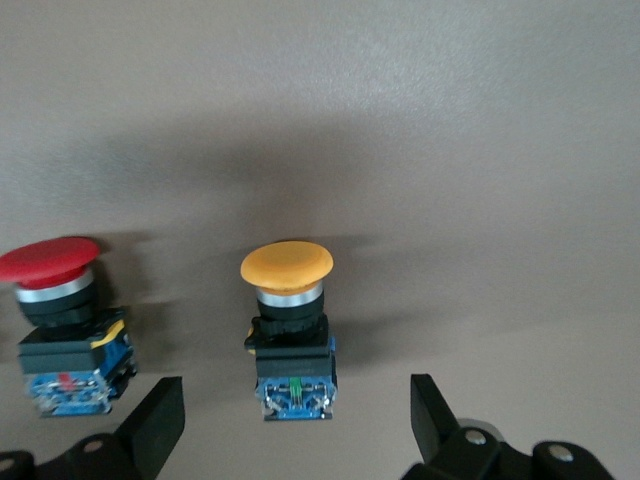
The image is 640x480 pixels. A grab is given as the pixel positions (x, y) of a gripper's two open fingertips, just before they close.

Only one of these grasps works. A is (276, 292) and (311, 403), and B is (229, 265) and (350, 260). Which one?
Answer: B

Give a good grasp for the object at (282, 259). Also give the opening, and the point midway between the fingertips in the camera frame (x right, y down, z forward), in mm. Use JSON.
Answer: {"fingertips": [[229, 326], [353, 322]], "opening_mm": 60, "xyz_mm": [-15, 40, 188]}

